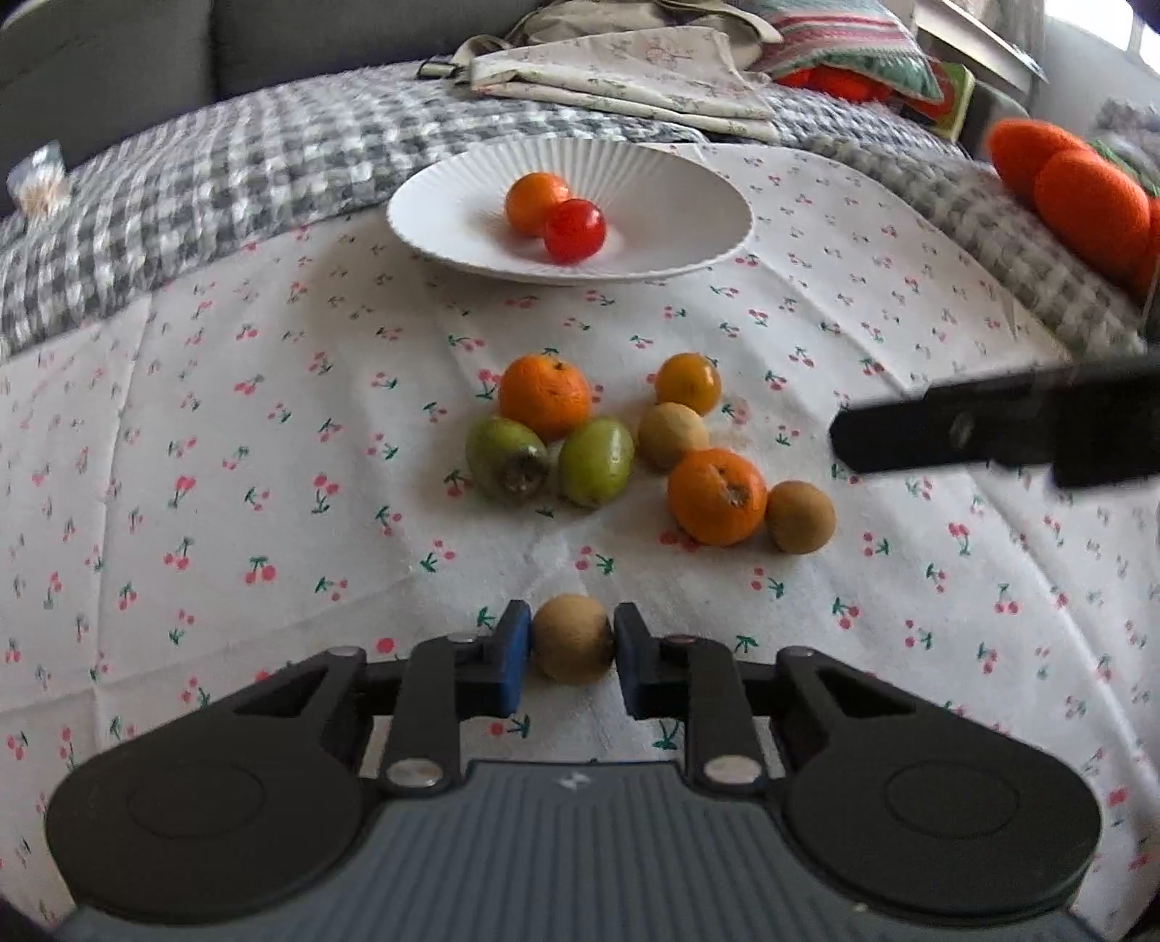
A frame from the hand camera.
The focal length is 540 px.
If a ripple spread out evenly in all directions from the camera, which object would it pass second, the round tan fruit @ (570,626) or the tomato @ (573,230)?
The tomato.
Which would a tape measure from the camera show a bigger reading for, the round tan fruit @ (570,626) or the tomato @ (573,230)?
The tomato.
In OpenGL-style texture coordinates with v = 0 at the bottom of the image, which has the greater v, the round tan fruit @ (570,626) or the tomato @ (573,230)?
The tomato.
